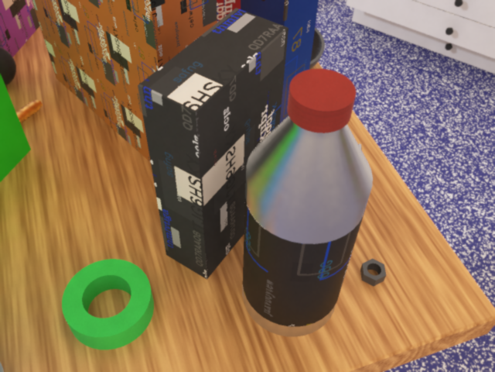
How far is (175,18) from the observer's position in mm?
340

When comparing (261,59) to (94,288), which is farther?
(94,288)

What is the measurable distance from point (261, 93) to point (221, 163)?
49 millimetres

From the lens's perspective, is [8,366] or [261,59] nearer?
[261,59]

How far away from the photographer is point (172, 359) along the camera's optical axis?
0.344 meters

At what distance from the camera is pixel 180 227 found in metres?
0.353

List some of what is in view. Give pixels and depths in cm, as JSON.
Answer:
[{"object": "nut", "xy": [373, 266], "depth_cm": 38.9}, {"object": "box", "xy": [211, 132], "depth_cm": 28.7}]

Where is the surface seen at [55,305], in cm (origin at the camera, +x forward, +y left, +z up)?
(36.8, 13.3, -8.3)

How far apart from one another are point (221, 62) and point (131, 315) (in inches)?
6.75

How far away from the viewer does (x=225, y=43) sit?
0.301 m

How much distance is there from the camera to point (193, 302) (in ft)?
1.219

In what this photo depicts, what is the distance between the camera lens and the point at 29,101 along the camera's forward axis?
50.6cm

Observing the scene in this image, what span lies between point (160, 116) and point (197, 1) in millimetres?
104

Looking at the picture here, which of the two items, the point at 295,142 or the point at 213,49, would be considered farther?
the point at 213,49

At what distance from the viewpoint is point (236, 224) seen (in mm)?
385

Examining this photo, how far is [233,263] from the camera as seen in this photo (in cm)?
39.3

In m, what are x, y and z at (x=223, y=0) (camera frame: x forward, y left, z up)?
(0.550, 0.025, 0.192)

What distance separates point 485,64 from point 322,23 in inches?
26.50
